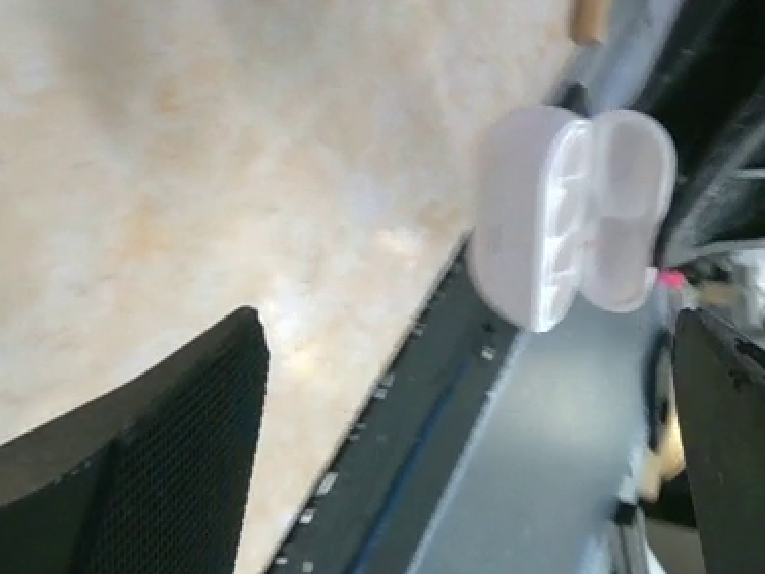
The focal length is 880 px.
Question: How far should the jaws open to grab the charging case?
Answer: 48 mm.

